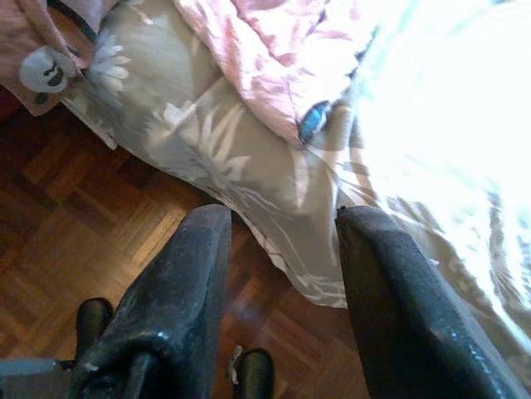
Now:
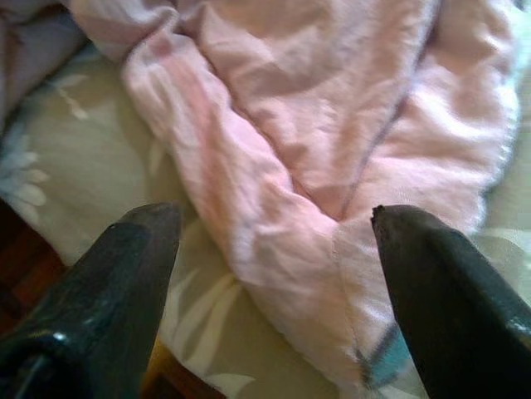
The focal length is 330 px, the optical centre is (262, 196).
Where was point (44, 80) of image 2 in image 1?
[120, 1]
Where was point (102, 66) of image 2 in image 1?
out of view
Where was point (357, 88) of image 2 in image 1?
[300, 6]
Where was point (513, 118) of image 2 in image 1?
[374, 22]
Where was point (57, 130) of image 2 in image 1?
[134, 31]
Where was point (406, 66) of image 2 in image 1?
out of view
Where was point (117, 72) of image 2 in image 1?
out of view
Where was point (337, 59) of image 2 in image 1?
out of view
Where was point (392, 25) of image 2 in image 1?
out of view
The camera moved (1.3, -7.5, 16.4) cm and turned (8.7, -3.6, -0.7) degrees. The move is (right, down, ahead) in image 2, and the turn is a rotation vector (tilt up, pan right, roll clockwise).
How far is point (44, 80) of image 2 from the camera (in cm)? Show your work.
In image 1: (120, 1)
Lens distortion: small
With the camera's turn undone = (120, 1) rotated by (-8.7, 3.6, 0.7) degrees = (155, 66)
Parallax in x = 155 - 44 = 111 px
Pixels from centre = 155 - 262 = -107 px
Depth = (focal length · move right - pixels from centre · move ahead) / parallax = (330 · 1.3 - (-107) · 16.4) / 111 = (429 - (-1754.8)) / 111 = 2183.8 / 111 = 19.7 cm
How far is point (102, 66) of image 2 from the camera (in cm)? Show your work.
In image 1: out of view, so can't triangulate
Estimated depth ≈ 18.3 cm
